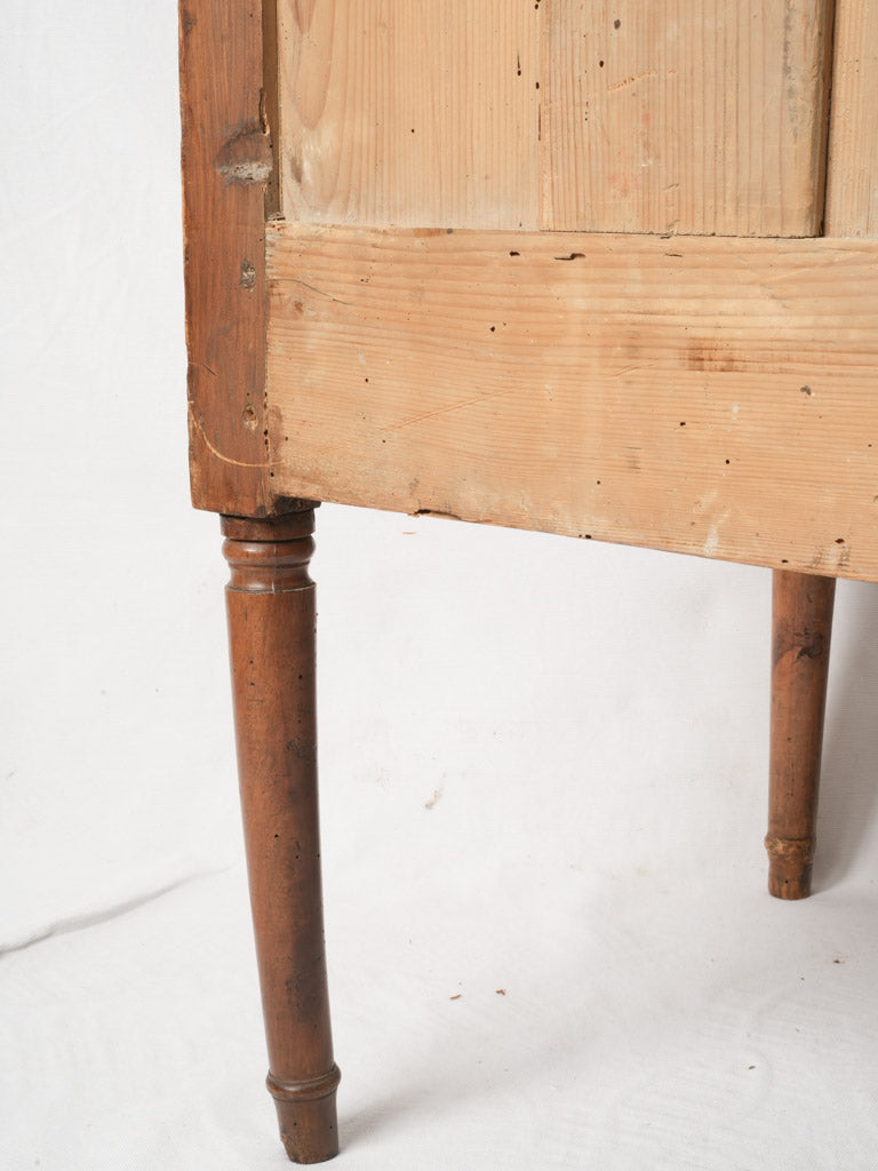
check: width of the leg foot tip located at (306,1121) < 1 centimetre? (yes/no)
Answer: No
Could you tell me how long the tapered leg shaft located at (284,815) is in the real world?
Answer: About 30.6 centimetres
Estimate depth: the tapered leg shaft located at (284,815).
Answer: About 107.6 centimetres
